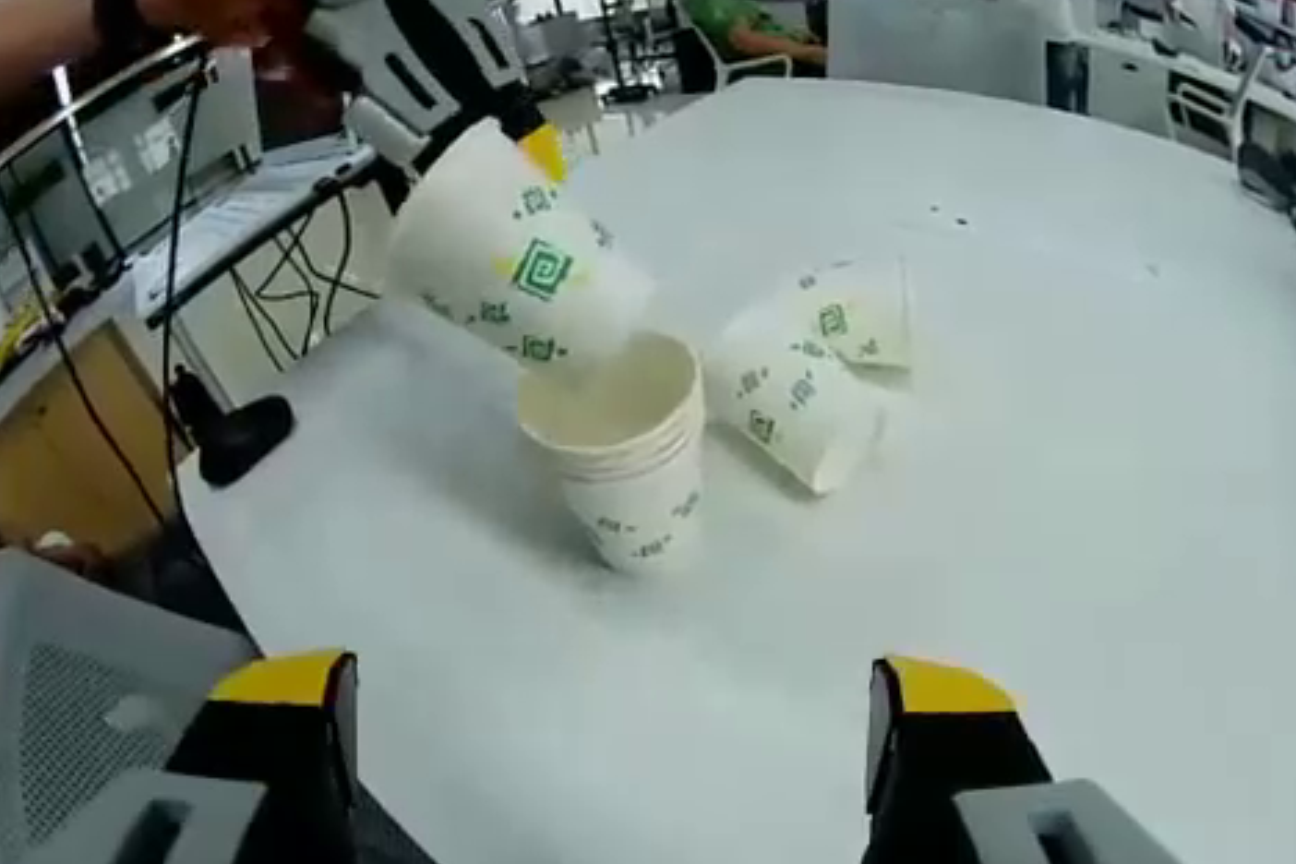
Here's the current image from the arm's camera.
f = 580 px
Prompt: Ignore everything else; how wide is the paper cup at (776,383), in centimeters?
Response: I'd say 5.9 centimeters.

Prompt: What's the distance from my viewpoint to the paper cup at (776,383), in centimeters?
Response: I'd estimate 27.1 centimeters.

